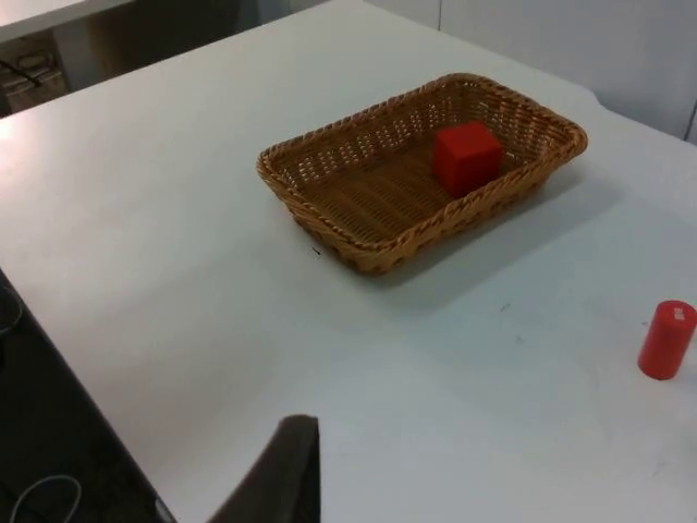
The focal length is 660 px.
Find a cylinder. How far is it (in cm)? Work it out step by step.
Position in the image: (667, 339)
Endpoints: (652, 377), (683, 301)
Size in the image = √((683 - 652)² + (377 - 301)²) = 82 px
True size ≈ 6.4 cm
Depth = focal length · true size / size in the image = 660 · 6.4 / 82 = 51.5 cm
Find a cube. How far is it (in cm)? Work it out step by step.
Position in the image: (466, 159)
Endpoints: (433, 172), (498, 138)
Size in the image = √((498 - 433)² + (172 - 138)²) = 73 px
True size ≈ 7.2 cm
Depth = focal length · true size / size in the image = 660 · 7.2 / 73 = 65.1 cm
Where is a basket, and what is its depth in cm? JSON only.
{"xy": [370, 258], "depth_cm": 56.0}
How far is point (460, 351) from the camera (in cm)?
54.1
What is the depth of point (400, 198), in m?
0.674
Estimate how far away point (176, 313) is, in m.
0.585
